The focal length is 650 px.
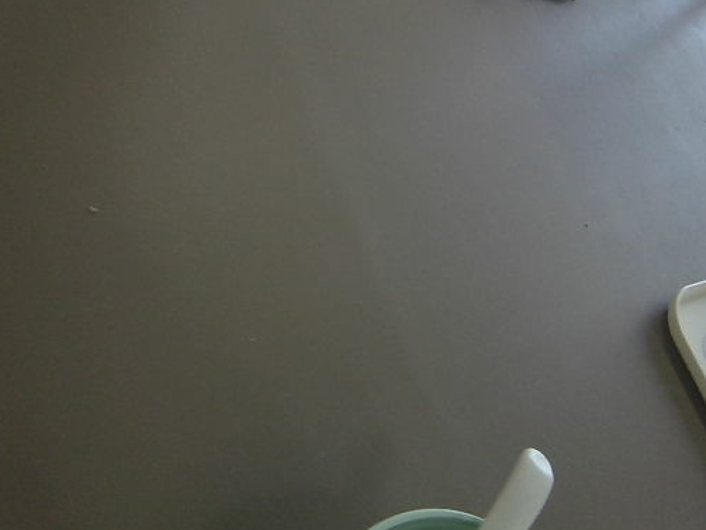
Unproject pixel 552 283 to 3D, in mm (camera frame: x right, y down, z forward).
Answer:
(134, 12, 438)

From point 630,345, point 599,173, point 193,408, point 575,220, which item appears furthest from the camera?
point 599,173

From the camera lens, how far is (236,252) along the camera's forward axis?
1.121ft

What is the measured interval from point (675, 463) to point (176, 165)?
1.159 ft

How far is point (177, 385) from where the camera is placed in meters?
0.298

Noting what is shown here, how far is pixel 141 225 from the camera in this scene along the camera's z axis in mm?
325

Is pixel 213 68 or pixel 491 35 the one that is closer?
pixel 213 68

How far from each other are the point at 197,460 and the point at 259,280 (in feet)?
0.312

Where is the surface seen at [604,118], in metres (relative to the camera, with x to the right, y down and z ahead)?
(0.219, -0.128, 0.564)

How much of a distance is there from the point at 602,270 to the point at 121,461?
0.346 m

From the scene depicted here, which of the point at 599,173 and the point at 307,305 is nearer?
the point at 307,305

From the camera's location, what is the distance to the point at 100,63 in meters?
0.357

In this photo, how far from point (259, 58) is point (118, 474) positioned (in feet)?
0.857

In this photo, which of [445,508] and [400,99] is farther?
[400,99]

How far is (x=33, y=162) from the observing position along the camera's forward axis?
1.032 feet

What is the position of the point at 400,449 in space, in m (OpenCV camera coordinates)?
(0.024, 0.093, 0.332)

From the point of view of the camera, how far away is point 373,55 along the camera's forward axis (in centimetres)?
46.4

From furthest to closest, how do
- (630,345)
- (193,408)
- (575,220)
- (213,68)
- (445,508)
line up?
(575,220), (630,345), (213,68), (445,508), (193,408)

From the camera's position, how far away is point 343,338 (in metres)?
0.347

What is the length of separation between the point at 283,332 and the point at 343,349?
34 mm

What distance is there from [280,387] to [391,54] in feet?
0.889

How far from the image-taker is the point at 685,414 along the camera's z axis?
1.437 feet

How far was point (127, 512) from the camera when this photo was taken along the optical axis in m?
0.267
